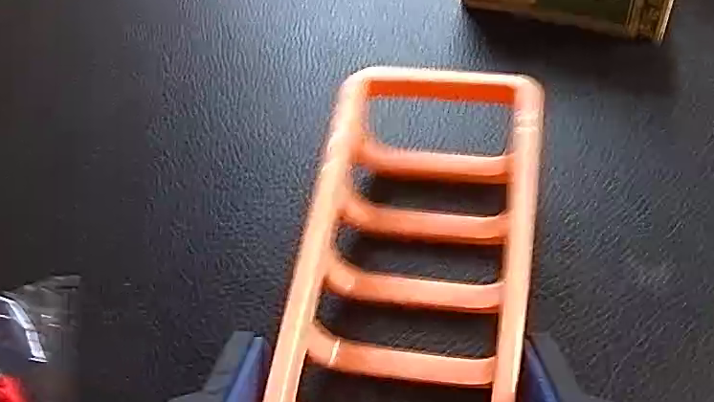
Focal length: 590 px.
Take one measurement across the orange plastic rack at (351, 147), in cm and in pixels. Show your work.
Actual span ~ 4.8 cm
Edge pixels: (273, 360), (515, 394)
Span in the image = sqrt((515 - 273)**2 + (394 - 360)**2) = 244 px
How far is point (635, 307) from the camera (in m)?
0.137
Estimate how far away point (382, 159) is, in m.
0.161
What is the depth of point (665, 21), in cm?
16.9
